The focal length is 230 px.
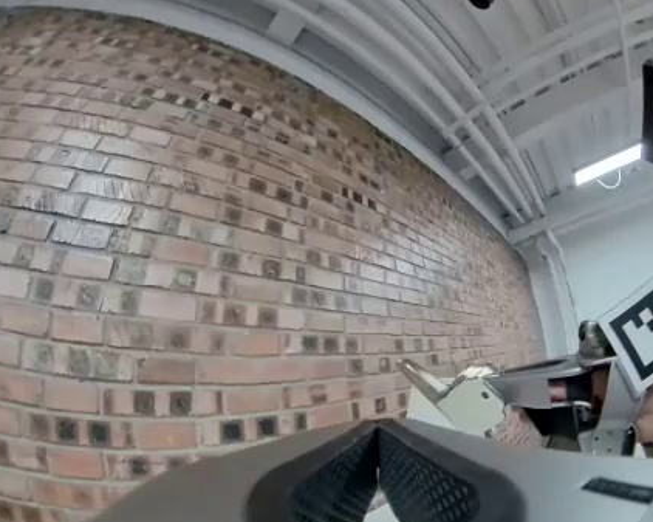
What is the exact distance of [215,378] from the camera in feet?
1.344

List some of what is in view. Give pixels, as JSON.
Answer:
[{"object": "clip", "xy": [420, 377]}]

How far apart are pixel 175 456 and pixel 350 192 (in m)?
0.878

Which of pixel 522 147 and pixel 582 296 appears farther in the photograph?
pixel 582 296

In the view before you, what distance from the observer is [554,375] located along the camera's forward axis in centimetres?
11.3

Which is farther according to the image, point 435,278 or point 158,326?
point 435,278

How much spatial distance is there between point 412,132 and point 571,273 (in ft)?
7.742

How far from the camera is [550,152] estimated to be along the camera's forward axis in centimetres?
156.5

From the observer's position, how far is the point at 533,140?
131.7 cm

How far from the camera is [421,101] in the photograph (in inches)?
43.97

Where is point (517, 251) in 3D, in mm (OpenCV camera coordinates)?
(2229, -197, 2225)

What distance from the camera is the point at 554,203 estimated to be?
5.791ft

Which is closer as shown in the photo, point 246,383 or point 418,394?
point 418,394

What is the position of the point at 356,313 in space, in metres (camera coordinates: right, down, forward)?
(0.085, 0.151, 0.652)

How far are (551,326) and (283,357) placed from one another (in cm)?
317.8

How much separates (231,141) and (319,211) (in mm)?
330

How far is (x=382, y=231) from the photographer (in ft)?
2.837

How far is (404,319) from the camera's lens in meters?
0.746
